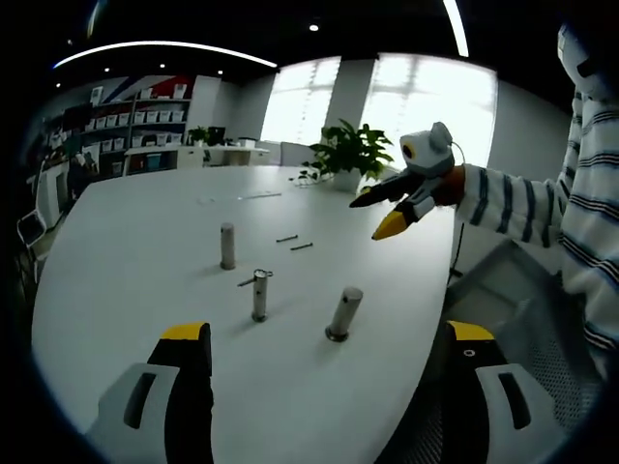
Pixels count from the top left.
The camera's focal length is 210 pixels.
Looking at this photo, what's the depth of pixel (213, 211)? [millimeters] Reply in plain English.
447mm, roughly.
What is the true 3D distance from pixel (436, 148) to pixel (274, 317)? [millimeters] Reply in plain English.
Looks like 308mm.
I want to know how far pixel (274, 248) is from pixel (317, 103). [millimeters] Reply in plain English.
Around 3611mm, point to point.
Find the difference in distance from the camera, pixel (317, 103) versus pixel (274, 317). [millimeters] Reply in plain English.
Close to 2861mm.
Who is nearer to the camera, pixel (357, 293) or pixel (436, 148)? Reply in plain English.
The nearer one is pixel (357, 293).
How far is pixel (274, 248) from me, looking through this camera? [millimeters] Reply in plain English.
Estimated at 358mm.
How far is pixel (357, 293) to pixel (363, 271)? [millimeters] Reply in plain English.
Looks like 170mm.
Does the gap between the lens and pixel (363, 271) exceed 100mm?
yes
